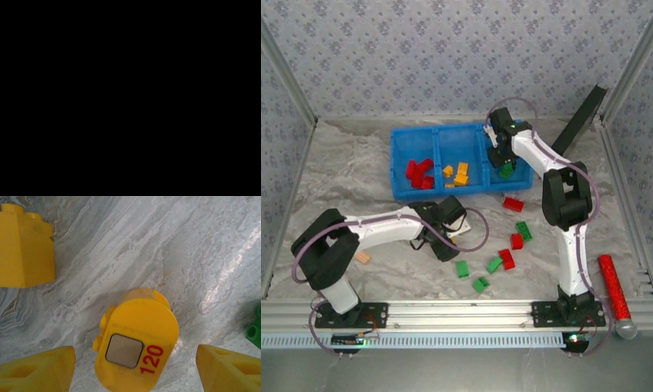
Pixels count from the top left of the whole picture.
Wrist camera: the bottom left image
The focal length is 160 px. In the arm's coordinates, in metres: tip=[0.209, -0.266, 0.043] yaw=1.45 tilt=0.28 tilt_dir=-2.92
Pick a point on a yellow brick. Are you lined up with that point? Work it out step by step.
Yellow brick: pixel (136, 335)
Where the gripper would land: (134, 354)
Gap right in the image ≈ 0.002 m
Gap up in the image ≈ 0.014 m
Image right, in the arm's axes = (cos(yaw), sin(yaw)) = (cos(1.45), sin(1.45)) = (0.121, 0.993)
Image up, in the arm's axes = (-sin(yaw), cos(yaw)) = (-0.993, 0.121)
Move = gap right * image right + gap up * image up = 0.002 * (0.121, 0.993) + 0.014 * (-0.993, 0.121) = (-0.014, 0.004) m
Goal = tip + move = (0.209, -0.266) + (-0.014, 0.004) = (0.195, -0.262) m
Distance to move = sqrt((-0.014)^2 + 0.004^2) = 0.015 m
Lined up (within 0.02 m)? 0.015 < 0.02, so yes
